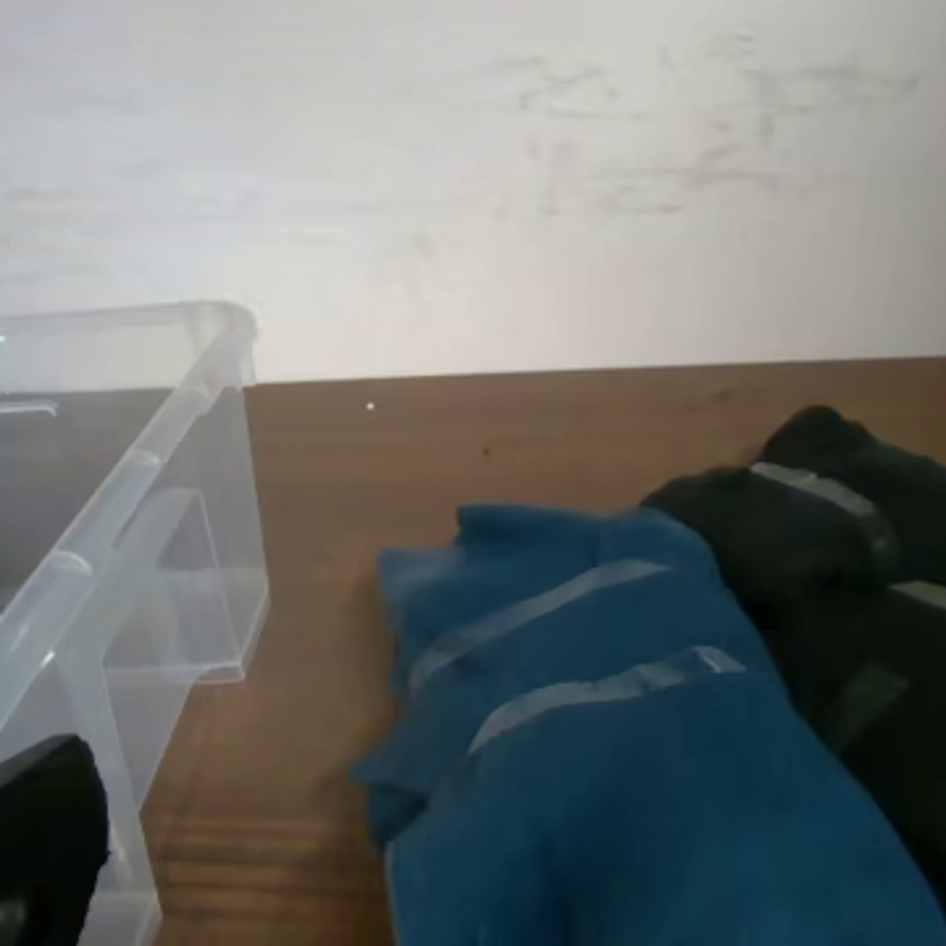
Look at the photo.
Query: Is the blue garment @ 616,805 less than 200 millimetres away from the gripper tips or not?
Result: yes
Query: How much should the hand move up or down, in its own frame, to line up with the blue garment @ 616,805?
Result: 83 millimetres down
